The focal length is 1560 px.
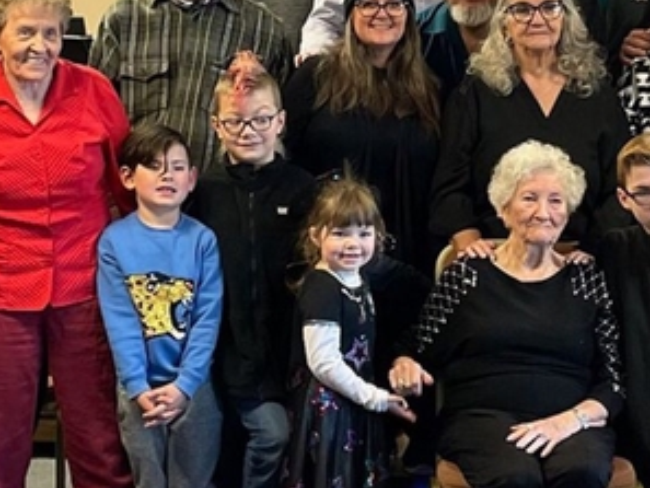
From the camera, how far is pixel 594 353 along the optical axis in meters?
3.47

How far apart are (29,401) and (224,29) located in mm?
1077

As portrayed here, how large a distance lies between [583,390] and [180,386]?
0.89 metres

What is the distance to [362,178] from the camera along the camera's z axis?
3750 millimetres

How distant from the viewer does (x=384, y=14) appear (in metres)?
3.72

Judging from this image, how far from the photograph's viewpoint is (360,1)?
3731 mm

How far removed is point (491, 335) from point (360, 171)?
57 centimetres

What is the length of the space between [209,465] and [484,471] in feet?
2.15

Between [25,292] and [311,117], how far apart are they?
2.68 ft

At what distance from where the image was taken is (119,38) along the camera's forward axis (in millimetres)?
3988

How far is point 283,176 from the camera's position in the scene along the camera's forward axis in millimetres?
3636

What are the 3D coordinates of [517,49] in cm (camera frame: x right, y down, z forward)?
(46, -47, 372)

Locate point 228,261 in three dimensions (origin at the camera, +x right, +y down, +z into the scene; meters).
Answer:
(-0.22, 0.04, 3.61)

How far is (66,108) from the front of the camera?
11.7 feet

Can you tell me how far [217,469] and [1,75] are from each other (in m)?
1.04

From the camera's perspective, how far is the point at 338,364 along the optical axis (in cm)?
340

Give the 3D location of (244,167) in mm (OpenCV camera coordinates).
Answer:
(-188, -178, 3623)

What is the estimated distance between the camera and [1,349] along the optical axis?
11.5 ft
